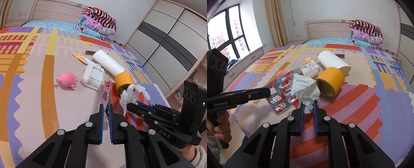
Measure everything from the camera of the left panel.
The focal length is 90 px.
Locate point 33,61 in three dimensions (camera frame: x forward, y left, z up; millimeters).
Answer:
(154, 158, 50)

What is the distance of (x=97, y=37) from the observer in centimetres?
142.2

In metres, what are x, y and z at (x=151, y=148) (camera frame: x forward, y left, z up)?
(0.049, -0.036, -0.050)

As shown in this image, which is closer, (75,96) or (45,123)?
(45,123)

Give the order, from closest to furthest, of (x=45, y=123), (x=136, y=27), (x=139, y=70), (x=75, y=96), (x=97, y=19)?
(x=45, y=123) → (x=75, y=96) → (x=139, y=70) → (x=97, y=19) → (x=136, y=27)

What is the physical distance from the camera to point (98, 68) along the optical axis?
21.7 centimetres

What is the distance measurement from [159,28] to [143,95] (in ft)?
6.78

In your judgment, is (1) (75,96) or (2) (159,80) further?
(2) (159,80)

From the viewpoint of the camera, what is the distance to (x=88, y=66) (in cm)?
21.2

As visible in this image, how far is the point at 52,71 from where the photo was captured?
168mm

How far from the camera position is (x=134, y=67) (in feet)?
1.35

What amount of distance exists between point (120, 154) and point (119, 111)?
9.4 centimetres

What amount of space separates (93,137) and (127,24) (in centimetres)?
238.2

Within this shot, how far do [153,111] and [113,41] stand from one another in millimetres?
2097

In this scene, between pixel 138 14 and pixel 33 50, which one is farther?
pixel 138 14

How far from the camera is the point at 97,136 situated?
2.69 inches

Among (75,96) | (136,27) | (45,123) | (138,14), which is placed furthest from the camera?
(136,27)

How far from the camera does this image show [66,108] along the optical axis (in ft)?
0.45

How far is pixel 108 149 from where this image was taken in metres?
0.12

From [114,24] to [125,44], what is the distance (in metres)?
0.94

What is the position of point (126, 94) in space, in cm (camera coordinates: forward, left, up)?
(16.8, -4.4, -2.0)

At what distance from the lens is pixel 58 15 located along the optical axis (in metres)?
1.19

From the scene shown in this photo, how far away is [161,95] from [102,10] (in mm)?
1615
